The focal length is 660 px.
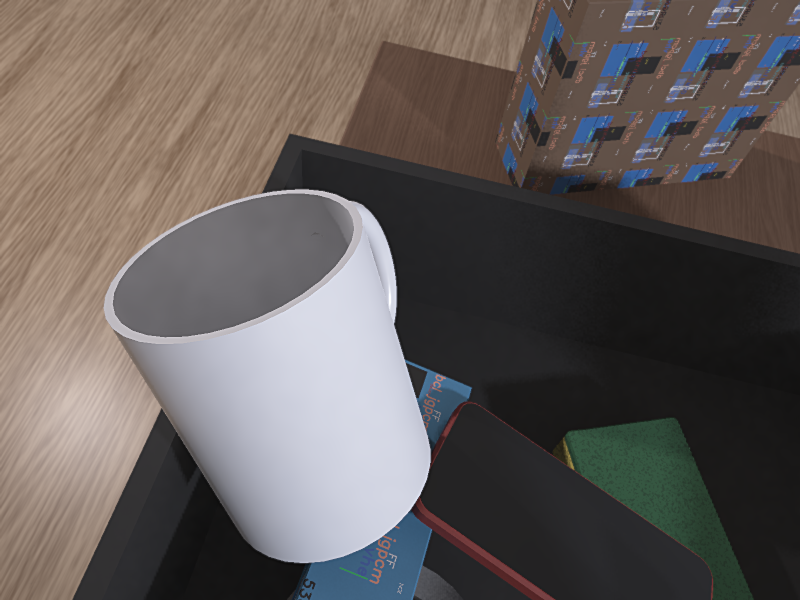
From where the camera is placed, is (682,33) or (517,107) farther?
(517,107)

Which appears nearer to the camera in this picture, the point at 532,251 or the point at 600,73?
the point at 532,251

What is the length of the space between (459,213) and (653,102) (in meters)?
0.190

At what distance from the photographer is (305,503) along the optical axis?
230 mm

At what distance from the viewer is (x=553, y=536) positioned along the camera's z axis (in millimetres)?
286

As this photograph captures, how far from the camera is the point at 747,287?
366 mm

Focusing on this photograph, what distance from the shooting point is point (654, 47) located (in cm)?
41.5

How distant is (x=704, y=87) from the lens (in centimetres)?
45.5

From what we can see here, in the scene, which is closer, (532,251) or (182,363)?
(182,363)

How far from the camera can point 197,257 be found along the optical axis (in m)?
0.260

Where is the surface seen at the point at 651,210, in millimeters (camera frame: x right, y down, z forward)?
(200, -71, 523)

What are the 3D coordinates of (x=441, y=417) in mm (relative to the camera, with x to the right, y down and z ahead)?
(20, 57, 318)

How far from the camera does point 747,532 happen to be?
1.262ft

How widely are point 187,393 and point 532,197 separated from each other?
220 mm

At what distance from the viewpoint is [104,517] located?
1008 millimetres

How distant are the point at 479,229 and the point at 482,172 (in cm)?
16.5

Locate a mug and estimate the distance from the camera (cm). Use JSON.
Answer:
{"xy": [284, 378], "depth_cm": 19.9}

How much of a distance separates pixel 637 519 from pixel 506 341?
0.154m
